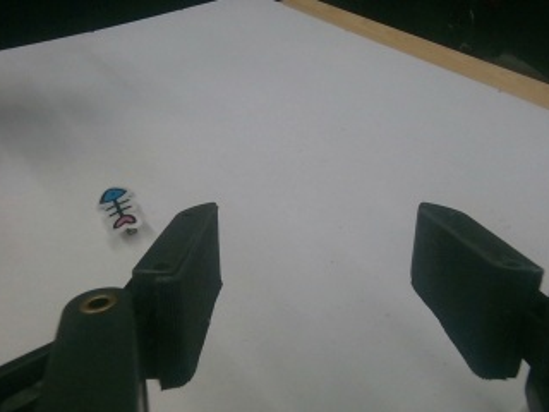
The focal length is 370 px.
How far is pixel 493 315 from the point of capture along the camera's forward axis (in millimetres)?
66

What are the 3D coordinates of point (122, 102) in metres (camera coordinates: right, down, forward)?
(-0.142, -0.097, 0.347)

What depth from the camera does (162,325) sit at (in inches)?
2.71

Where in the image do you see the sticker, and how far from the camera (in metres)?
(119, 206), 0.246 metres

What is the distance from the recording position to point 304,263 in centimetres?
21.4

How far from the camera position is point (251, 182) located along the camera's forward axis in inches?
10.43

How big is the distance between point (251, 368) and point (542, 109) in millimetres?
349

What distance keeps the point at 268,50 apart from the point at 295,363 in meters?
0.366

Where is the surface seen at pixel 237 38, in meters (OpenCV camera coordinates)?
(-0.046, -0.208, 0.461)

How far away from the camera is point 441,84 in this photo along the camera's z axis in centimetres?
37.3

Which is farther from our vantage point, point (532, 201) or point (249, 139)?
point (249, 139)

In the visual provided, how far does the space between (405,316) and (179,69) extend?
0.335 m

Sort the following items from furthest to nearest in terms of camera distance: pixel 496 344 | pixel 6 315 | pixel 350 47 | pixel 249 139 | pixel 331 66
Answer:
1. pixel 350 47
2. pixel 331 66
3. pixel 249 139
4. pixel 6 315
5. pixel 496 344

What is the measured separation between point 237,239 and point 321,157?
10.2 centimetres

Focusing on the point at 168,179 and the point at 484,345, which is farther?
the point at 168,179

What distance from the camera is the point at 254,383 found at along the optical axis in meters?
0.166

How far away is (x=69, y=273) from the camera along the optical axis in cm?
20.9

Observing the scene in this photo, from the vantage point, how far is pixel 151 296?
0.068 metres
